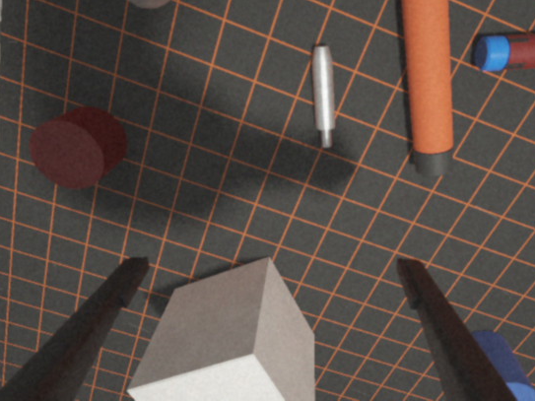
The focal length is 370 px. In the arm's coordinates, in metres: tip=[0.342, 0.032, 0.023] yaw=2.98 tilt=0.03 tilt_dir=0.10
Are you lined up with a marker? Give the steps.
Marker: at (428, 47)
Where the gripper would land: (286, 172)
Error right in the image ≈ 0.064 m
Error up in the image ≈ 0.069 m
Image right, in the arm's axes = (cos(yaw), sin(yaw)) = (cos(2.98), sin(2.98)) = (-0.987, 0.161)
Image up, in the arm's axes = (-sin(yaw), cos(yaw)) = (-0.161, -0.987)
Move = error right · image right + error up · image up = 0.064 · (-0.987, 0.161) + 0.069 · (-0.161, -0.987) = (-0.074, -0.058) m
Target = tip + move = (0.342, 0.032) + (-0.074, -0.058) = (0.268, -0.026) m
Distance to move = √((-0.074)² + (-0.058)²) = 0.094 m
Lined up (within 0.02 m)? 0.094 ≥ 0.02, so no
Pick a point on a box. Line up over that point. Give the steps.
Box: at (230, 342)
Where the gripper would land: (286, 172)
Error right in the image ≈ -0.024 m
Error up in the image ≈ -0.065 m
Image right, in the arm's axes = (cos(yaw), sin(yaw)) = (cos(2.98), sin(2.98)) = (-0.987, 0.161)
Image up, in the arm's axes = (-sin(yaw), cos(yaw)) = (-0.161, -0.987)
Move = error right · image right + error up · image up = -0.024 · (-0.987, 0.161) + (-0.065) · (-0.161, -0.987) = (0.034, 0.060) m
Target = tip + move = (0.342, 0.032) + (0.034, 0.060) = (0.376, 0.092) m
Distance to move = √(0.034² + 0.060²) = 0.069 m
Lined up to begin with (within 0.02 m)? 0.069 ≥ 0.02, so no
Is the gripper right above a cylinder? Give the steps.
Cylinder: at (78, 147)
Where the gripper would land: (286, 172)
Error right in the image ≈ -0.098 m
Error up in the image ≈ 0.023 m
Image right, in the arm's axes = (cos(yaw), sin(yaw)) = (cos(2.98), sin(2.98)) = (-0.987, 0.161)
Image up, in the arm's axes = (-sin(yaw), cos(yaw)) = (-0.161, -0.987)
Move = error right · image right + error up · image up = -0.098 · (-0.987, 0.161) + 0.023 · (-0.161, -0.987) = (0.093, -0.038) m
Target = tip + move = (0.342, 0.032) + (0.093, -0.038) = (0.435, -0.006) m
Distance to move = √(0.093² + (-0.038)²) = 0.100 m
Lined up (within 0.02 m)? 0.100 ≥ 0.02, so no
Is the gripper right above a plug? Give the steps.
Plug: at (323, 93)
Where the gripper would land: (286, 172)
Error right in the image ≈ 0.020 m
Error up in the image ≈ 0.047 m
Image right, in the arm's axes = (cos(yaw), sin(yaw)) = (cos(2.98), sin(2.98)) = (-0.987, 0.161)
Image up, in the arm's axes = (-sin(yaw), cos(yaw)) = (-0.161, -0.987)
Move = error right · image right + error up · image up = 0.020 · (-0.987, 0.161) + 0.047 · (-0.161, -0.987) = (-0.027, -0.043) m
Target = tip + move = (0.342, 0.032) + (-0.027, -0.043) = (0.315, -0.011) m
Distance to move = √((-0.027)² + (-0.043)²) = 0.051 m
Lined up (within 0.02 m)? 0.051 ≥ 0.02, so no
